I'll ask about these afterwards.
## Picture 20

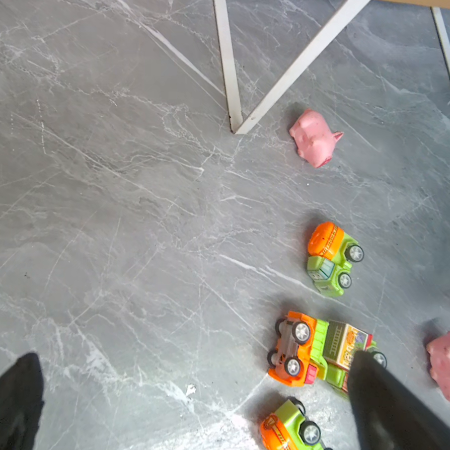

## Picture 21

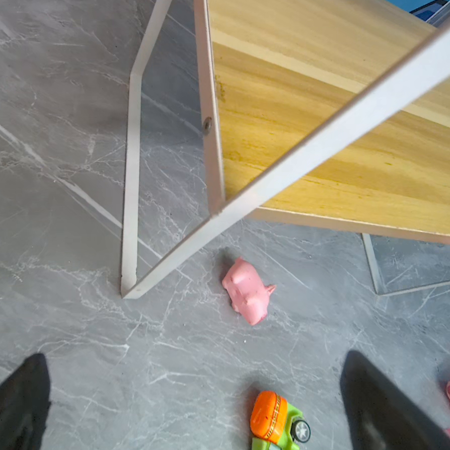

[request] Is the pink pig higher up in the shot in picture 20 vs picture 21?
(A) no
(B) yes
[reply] (B)
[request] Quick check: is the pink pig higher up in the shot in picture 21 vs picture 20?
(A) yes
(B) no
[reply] (B)
